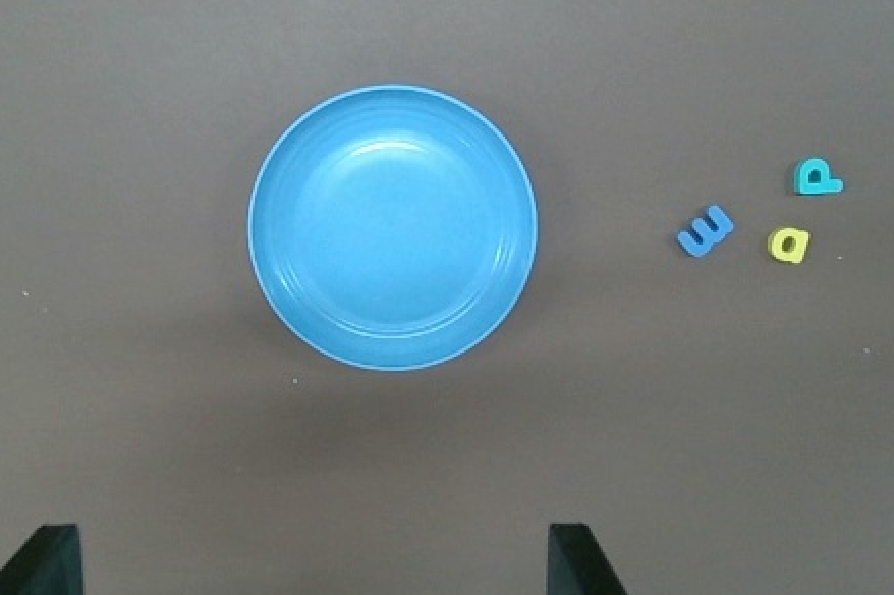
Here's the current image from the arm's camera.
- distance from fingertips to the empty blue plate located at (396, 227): 15.8 in
